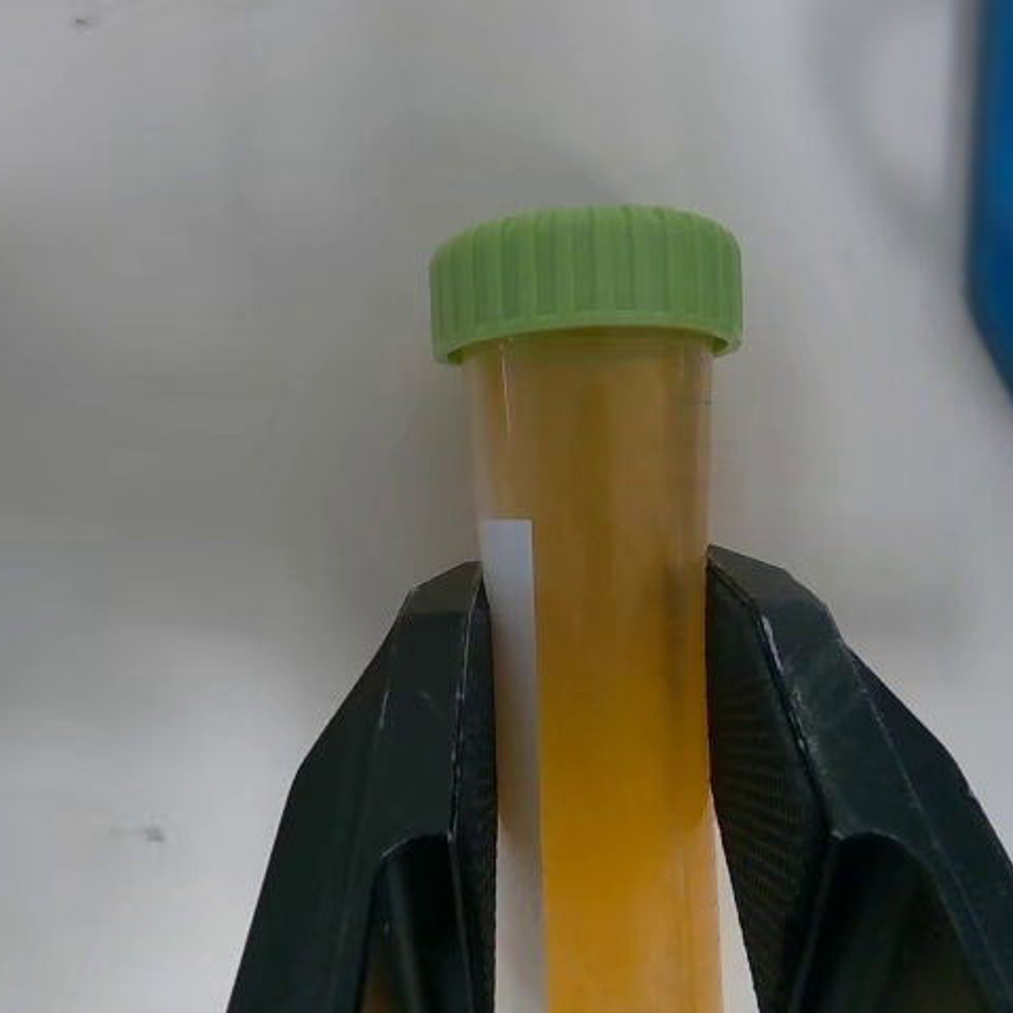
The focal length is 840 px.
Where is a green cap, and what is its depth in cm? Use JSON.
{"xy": [615, 264], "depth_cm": 7.9}
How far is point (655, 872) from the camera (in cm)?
8.8
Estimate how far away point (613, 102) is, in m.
0.112
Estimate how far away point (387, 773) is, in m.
0.064
